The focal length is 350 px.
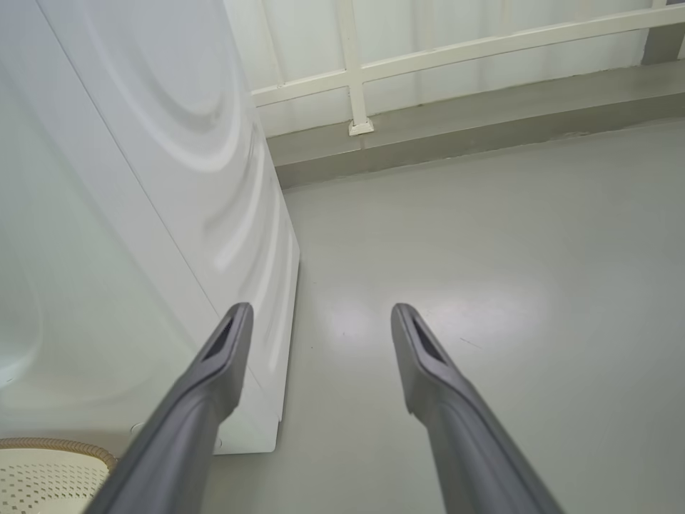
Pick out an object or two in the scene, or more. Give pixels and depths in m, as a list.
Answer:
- low grey kerb (497, 122): 0.940 m

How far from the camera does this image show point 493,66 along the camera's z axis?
106.9 centimetres

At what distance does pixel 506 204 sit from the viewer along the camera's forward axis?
0.793 meters

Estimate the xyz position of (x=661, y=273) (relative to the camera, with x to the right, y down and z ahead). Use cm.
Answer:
(50.7, 2.7, 58.5)

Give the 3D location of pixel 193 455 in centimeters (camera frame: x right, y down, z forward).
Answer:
(-2.7, 3.6, 6.2)

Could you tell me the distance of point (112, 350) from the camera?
0.291 meters

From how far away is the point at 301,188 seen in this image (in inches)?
40.33

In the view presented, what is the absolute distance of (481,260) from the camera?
2.237ft

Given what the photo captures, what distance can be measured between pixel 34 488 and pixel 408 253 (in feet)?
2.334

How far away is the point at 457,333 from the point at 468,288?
10.1 centimetres

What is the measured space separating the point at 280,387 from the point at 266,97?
80.1 centimetres

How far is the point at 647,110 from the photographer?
90.5 centimetres

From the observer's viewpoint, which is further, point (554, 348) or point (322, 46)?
point (322, 46)

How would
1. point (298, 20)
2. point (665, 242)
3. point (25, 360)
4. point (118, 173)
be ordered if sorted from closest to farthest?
point (118, 173) < point (25, 360) < point (665, 242) < point (298, 20)

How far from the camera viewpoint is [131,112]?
0.786ft

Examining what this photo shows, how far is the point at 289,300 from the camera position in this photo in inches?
24.99

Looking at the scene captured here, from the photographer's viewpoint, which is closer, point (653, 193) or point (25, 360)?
point (25, 360)

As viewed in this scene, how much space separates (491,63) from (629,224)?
25.54 inches
